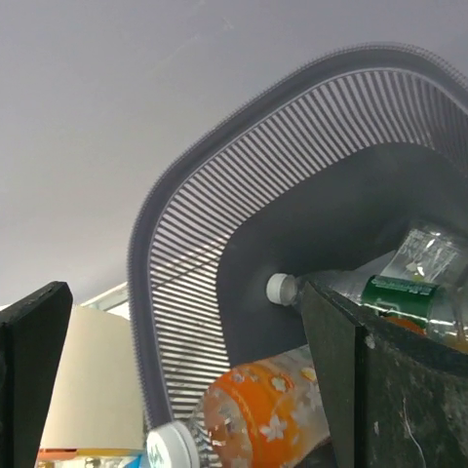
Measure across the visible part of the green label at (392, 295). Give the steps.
True size ≈ 5.3 cm
Edge pixels: (365, 288), (430, 306)
Apparent size = sqrt((430 - 365)^2 + (306 - 288)^2) = 67 px
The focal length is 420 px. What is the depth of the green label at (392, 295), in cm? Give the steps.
Depth = focal length * true size / apparent size = 420 * 5.3 / 67 = 33.2 cm
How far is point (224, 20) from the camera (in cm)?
36.4
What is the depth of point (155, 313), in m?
0.315
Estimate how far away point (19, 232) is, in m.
0.599
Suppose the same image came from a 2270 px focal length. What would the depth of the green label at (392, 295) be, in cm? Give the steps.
Depth = focal length * true size / apparent size = 2270 * 5.3 / 67 = 179.6 cm
